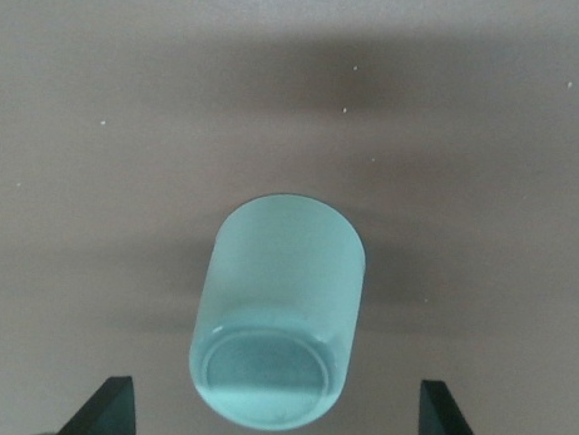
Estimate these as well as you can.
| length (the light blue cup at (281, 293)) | 10.2 centimeters |
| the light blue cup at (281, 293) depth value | 17.2 centimeters |
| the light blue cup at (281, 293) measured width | 6.1 centimeters |
